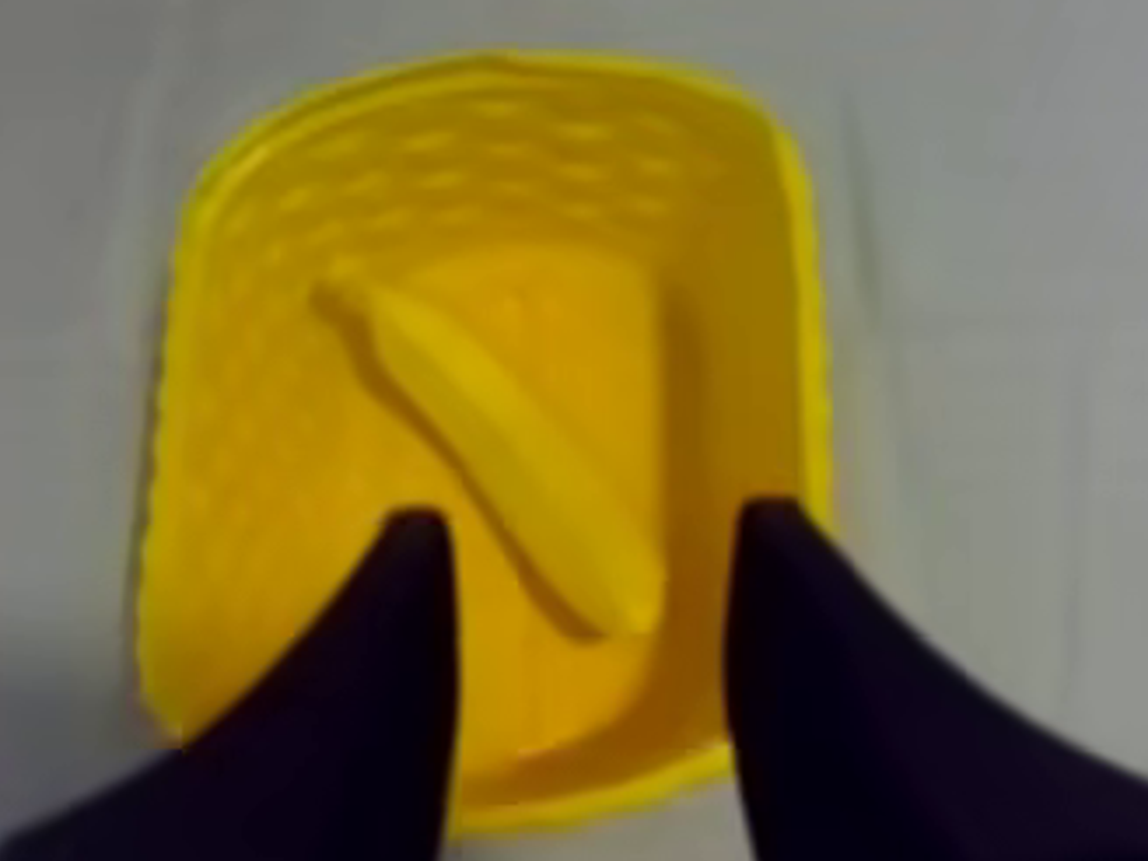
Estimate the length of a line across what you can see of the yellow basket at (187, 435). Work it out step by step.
Actual size ≈ 19.3 cm
Opposite edges: (151, 415), (831, 467)
Size in pixels = sqrt((831 - 151)^2 + (467 - 415)^2) = 682 px
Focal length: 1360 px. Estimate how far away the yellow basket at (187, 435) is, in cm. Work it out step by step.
Depth = focal length * actual size / size in pixels = 1360 * 19.3 / 682 = 38.5 cm
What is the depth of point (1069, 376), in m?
0.478
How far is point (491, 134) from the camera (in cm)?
44.7
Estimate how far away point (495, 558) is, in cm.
46.5
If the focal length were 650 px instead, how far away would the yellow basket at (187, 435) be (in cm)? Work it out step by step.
Depth = focal length * actual size / size in pixels = 650 * 19.3 / 682 = 18.4 cm
